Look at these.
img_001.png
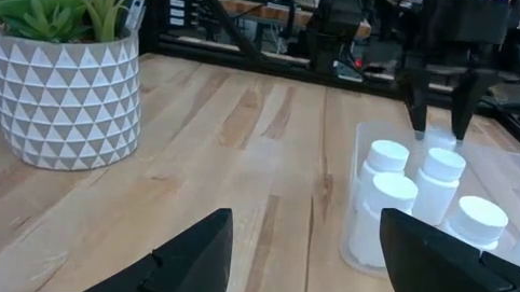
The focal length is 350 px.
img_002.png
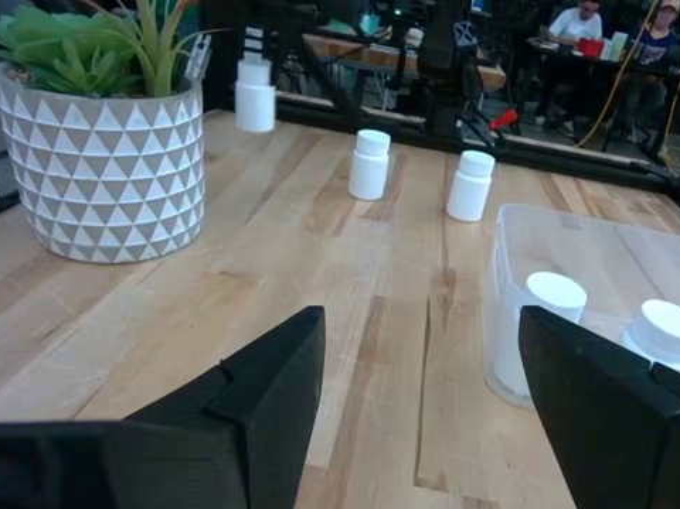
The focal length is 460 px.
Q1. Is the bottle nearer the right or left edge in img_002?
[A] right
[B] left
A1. A

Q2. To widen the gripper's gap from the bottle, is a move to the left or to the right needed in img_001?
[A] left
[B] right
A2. A

